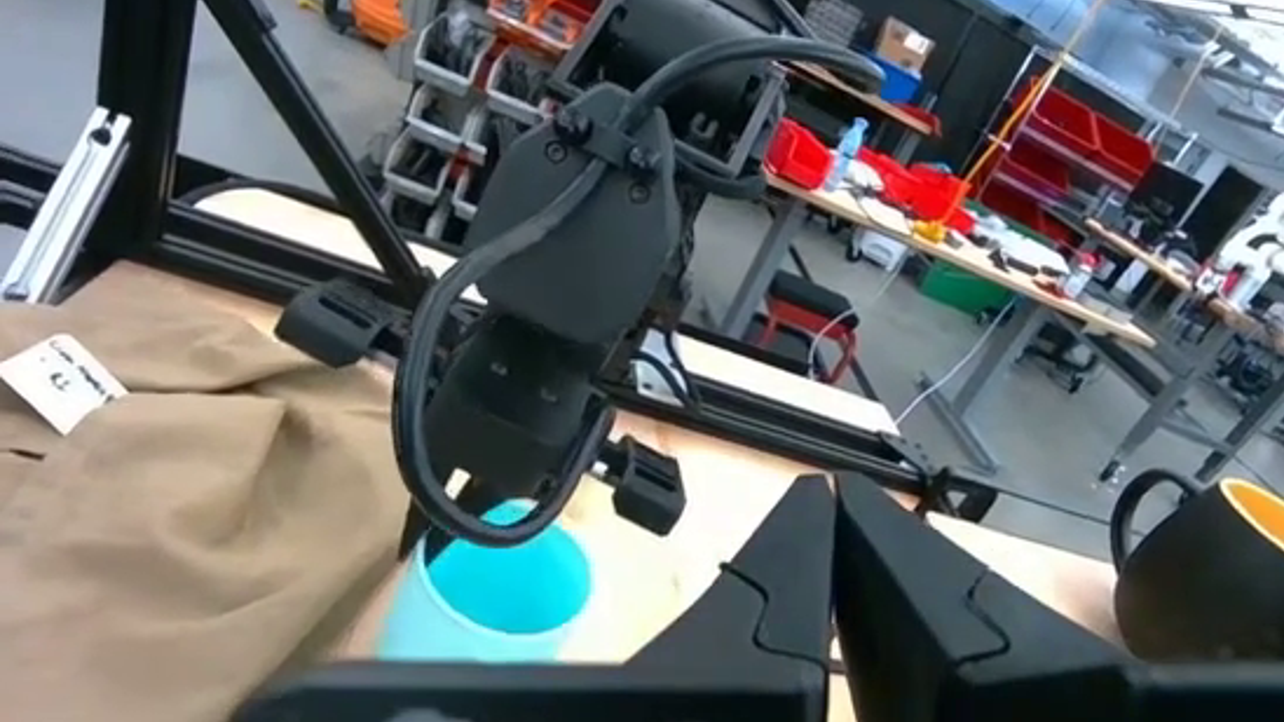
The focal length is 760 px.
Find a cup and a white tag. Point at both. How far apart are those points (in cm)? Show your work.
Cup: pixel (523, 596), depth ≈ 39.0 cm
White tag: pixel (55, 371), depth ≈ 40.5 cm
Offset in the image plane ≈ 28.4 cm
Depth offset = 40.5 - 39.0 = 1.5 cm
Distance = sqrt(offset in the image plane^2 + depth offset^2) = sqrt(28.4^2 + 1.5^2) = 28.4 cm
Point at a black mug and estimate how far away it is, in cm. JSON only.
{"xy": [1242, 589], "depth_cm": 37.6}
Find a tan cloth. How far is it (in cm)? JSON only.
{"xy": [200, 519], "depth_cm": 37.1}
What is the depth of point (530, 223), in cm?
22.9
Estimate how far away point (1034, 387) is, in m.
4.248
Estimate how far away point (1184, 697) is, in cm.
3.4
